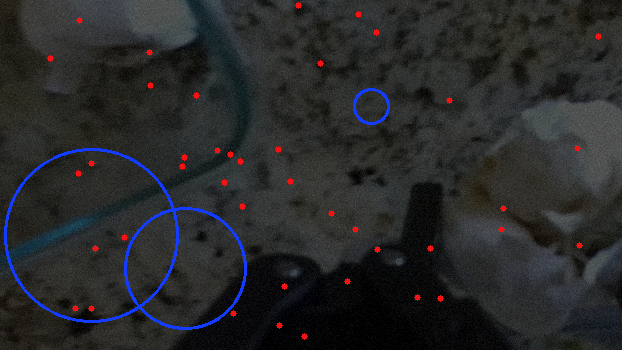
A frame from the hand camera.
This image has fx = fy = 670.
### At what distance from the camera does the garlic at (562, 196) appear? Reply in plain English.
Measured from the camera, the garlic at (562, 196) is 5.3 inches away.

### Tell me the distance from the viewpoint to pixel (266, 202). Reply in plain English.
From the lens, pixel (266, 202) is about 11.7 inches away.

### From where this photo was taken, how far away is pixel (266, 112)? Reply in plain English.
Along the camera's viewing axis, pixel (266, 112) is 11.1 inches out.

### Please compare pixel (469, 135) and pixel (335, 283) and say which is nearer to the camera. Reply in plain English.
Depth-wise, of pixel (469, 135) and pixel (335, 283), the nearer is pixel (335, 283).

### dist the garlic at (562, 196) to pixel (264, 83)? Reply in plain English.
Straight-line distance, the garlic at (562, 196) to pixel (264, 83): 6.5 inches.

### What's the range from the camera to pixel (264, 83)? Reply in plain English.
The distance from the camera to pixel (264, 83) is 10.9 inches.

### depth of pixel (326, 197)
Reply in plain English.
Pixel (326, 197) lies at roughly 11.5 inches from the camera.

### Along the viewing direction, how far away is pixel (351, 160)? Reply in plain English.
The z-distance from the camera to pixel (351, 160) is 11.2 inches.

